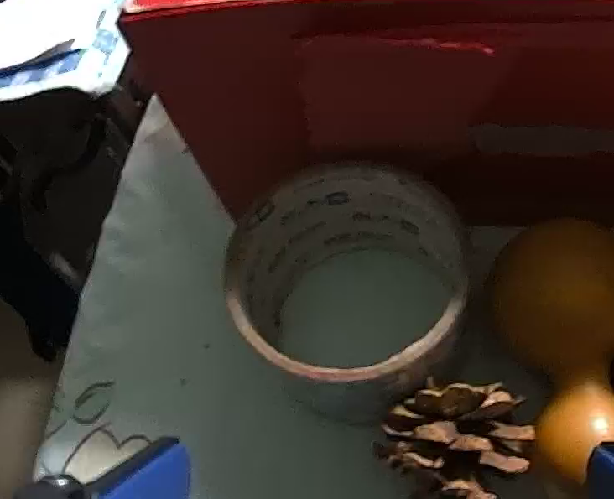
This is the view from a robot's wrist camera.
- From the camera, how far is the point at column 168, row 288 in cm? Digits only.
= 28.9
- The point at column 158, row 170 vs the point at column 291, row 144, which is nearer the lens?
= point at column 291, row 144
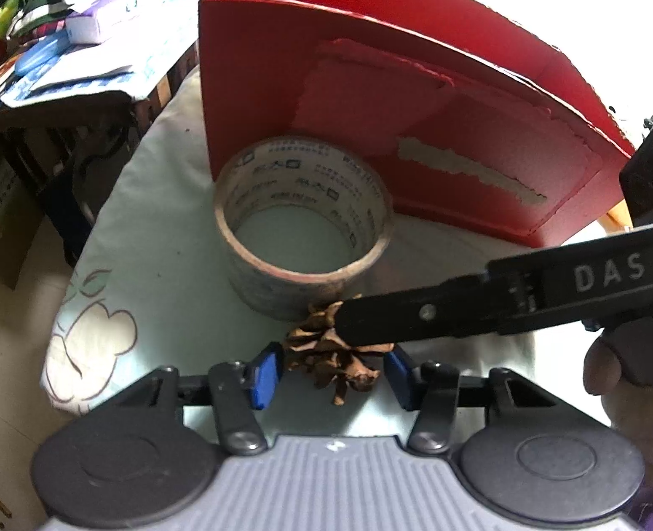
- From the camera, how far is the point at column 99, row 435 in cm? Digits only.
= 5.1
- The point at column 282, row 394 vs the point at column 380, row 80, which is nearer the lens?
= point at column 380, row 80
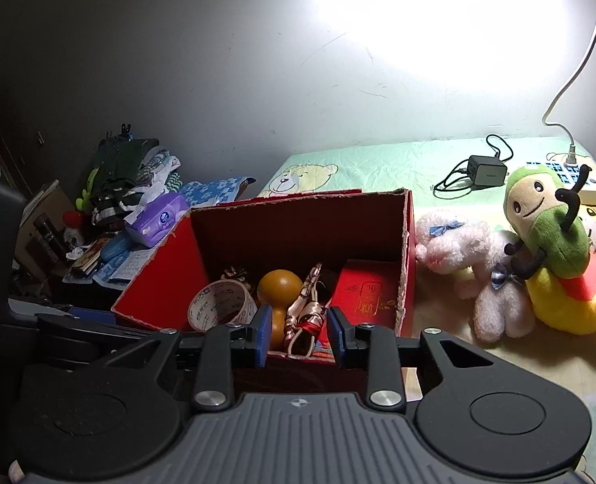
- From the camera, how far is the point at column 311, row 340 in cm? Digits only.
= 29.1
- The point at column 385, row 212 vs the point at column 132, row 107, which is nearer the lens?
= point at column 385, row 212
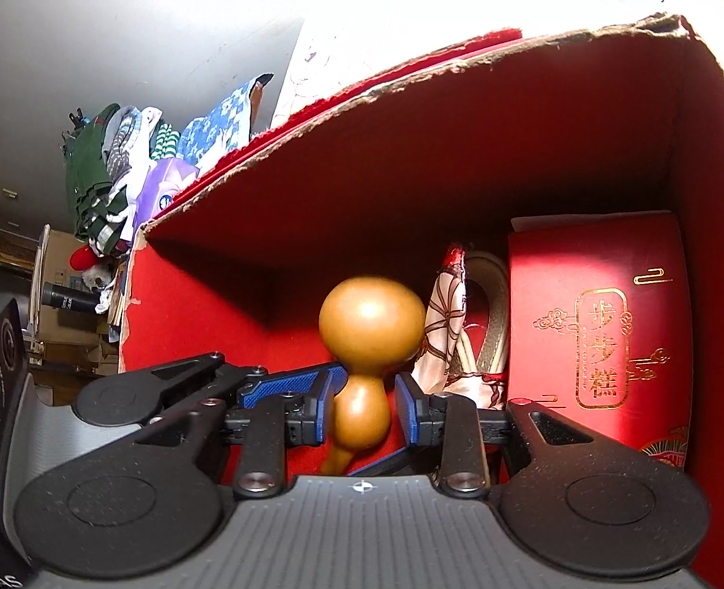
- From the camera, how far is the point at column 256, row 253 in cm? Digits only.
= 24.5
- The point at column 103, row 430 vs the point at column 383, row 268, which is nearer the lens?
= point at column 103, row 430
